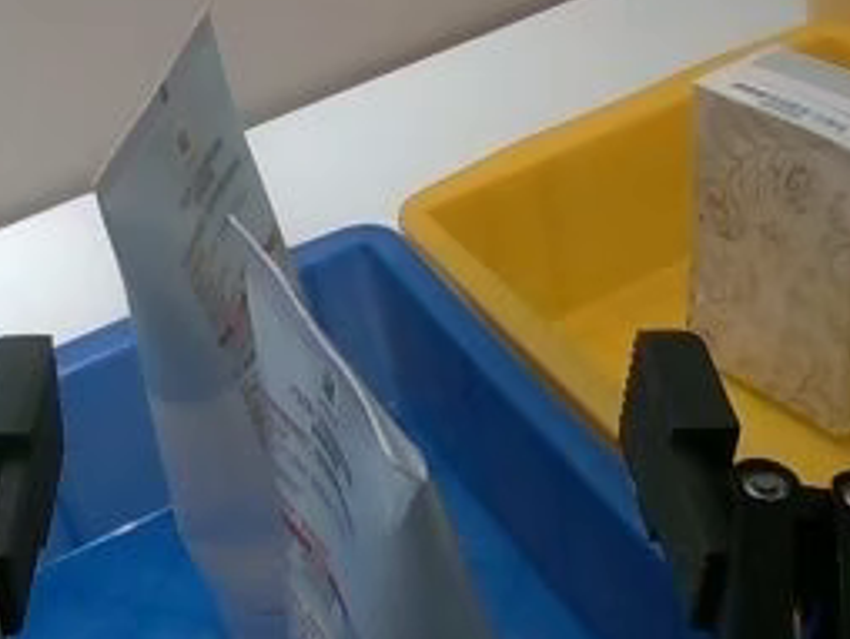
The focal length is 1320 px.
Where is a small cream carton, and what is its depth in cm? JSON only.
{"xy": [821, 235], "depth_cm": 35.5}
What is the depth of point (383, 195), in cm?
54.1
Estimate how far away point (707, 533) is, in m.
0.153
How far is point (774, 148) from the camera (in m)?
0.358
